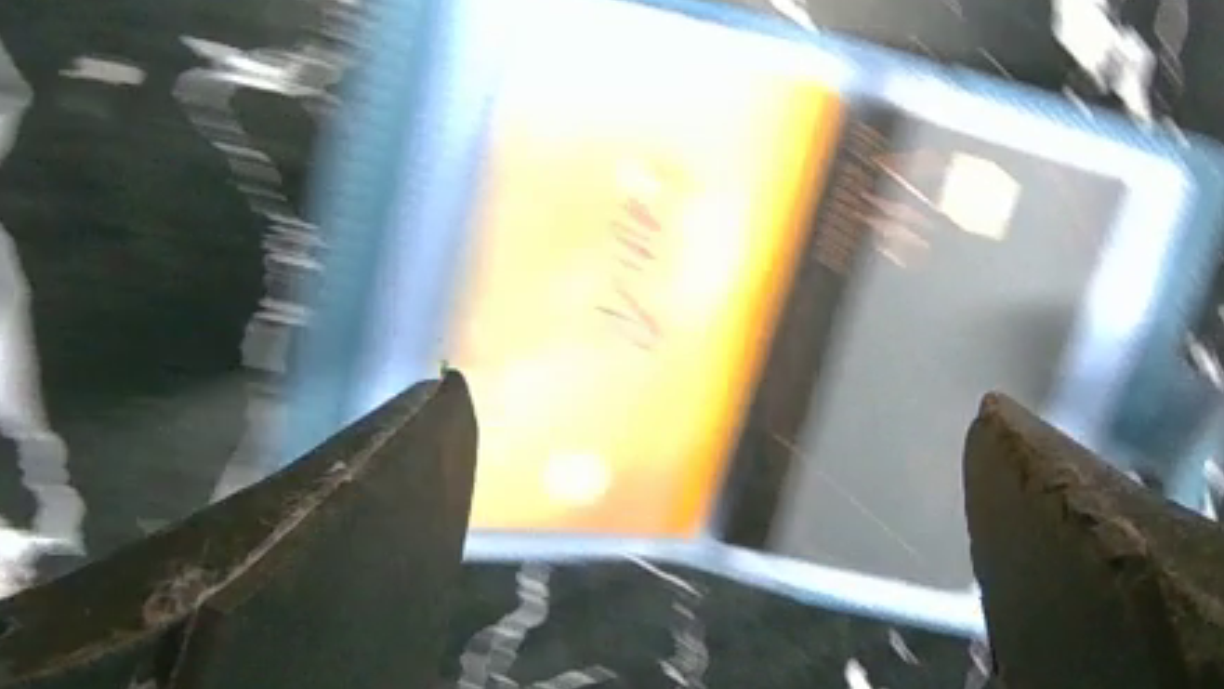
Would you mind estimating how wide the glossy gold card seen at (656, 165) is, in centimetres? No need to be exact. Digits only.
5
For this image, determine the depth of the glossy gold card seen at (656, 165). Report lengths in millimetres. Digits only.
195
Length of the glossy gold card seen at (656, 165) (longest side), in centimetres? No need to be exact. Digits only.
8
